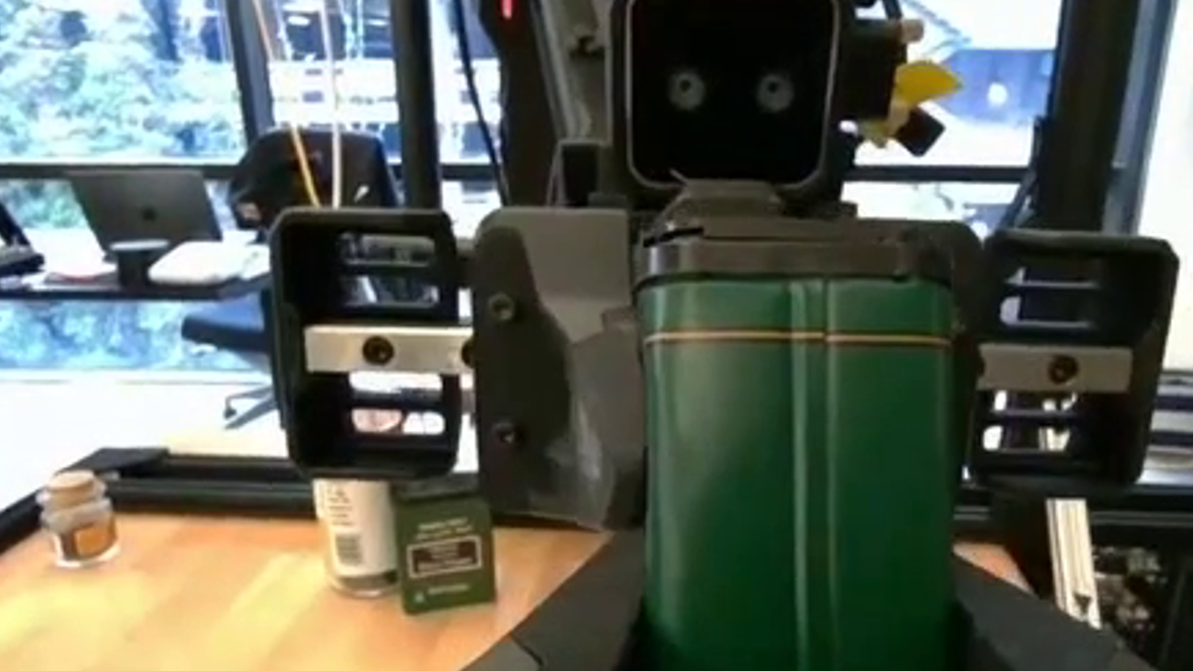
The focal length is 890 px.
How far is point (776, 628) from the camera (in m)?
0.080
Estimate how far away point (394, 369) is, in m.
0.183
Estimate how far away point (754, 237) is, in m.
0.080
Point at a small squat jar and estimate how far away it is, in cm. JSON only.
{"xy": [75, 504], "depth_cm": 60.0}
